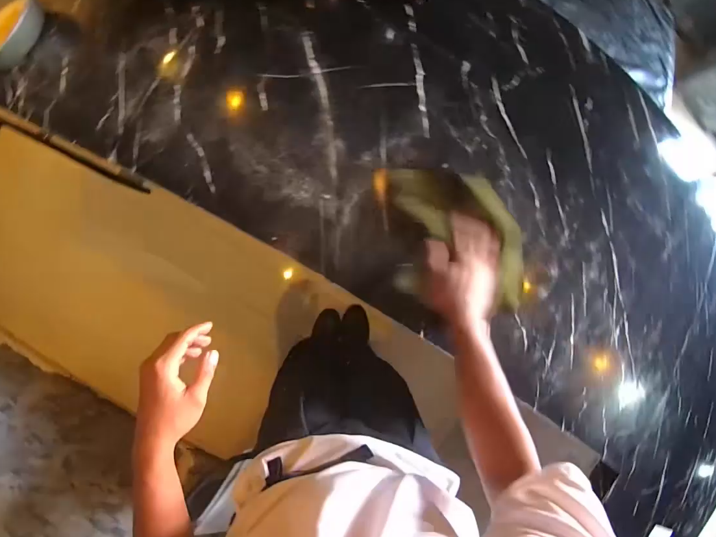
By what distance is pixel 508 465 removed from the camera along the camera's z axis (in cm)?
40.9

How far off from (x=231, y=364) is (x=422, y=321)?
1.112 meters

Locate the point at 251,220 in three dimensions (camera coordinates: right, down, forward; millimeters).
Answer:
(-163, -77, 606)

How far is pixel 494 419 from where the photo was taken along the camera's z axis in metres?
0.459

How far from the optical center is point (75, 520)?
2.398ft

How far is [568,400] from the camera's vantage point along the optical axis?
661 mm

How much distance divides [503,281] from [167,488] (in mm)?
563

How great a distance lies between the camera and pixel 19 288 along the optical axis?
1.456 m

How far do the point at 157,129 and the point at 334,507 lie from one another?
0.627 meters

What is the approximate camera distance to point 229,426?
147.3cm

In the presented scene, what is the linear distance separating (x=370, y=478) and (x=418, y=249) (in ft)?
1.106

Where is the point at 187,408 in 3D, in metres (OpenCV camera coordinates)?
(-0.182, 0.150, 0.384)

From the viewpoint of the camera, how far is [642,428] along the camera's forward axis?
27.36 inches

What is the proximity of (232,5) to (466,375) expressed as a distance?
736 mm

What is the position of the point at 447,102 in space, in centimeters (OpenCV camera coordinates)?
(16.3, -28.4, 63.8)

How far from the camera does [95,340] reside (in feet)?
5.035

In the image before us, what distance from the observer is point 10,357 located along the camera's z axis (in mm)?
1250

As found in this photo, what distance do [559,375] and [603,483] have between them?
35.3 centimetres
